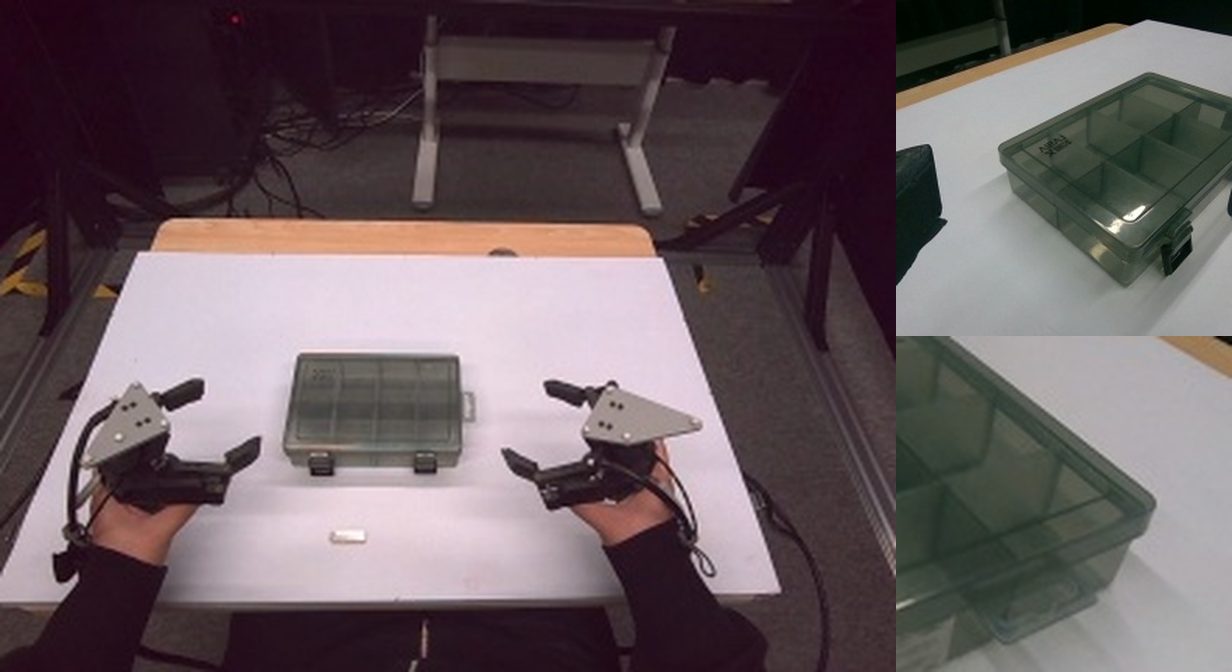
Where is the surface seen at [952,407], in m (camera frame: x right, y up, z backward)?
(-0.052, 0.044, -0.297)

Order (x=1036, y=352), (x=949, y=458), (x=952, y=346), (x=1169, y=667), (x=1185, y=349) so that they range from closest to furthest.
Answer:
(x=1169, y=667)
(x=949, y=458)
(x=952, y=346)
(x=1036, y=352)
(x=1185, y=349)

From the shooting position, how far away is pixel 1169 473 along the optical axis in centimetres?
36.9

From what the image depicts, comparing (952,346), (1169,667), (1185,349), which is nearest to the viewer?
(1169,667)

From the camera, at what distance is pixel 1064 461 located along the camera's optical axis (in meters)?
0.277

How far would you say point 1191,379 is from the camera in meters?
0.468

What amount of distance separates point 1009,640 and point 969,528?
0.043 meters

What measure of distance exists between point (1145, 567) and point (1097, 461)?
0.191 feet

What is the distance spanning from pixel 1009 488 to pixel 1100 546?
40 millimetres

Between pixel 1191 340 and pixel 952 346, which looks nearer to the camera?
pixel 952 346

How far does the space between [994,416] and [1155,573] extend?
10.3 centimetres

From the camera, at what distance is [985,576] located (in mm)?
210

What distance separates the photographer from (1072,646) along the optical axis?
0.256 meters

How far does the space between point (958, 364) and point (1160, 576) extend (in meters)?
0.141

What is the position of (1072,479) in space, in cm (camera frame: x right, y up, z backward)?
(0.3, 1.0, -26.9)

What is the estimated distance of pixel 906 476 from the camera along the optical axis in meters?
0.269

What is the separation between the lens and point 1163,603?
0.954 ft

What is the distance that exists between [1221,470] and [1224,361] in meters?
0.203

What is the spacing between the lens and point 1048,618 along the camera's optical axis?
0.714 ft

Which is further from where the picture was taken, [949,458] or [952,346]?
[952,346]

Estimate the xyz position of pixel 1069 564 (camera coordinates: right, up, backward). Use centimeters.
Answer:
(0.1, -2.1, -23.9)

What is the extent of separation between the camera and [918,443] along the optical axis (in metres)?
0.286

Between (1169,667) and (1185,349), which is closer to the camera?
(1169,667)
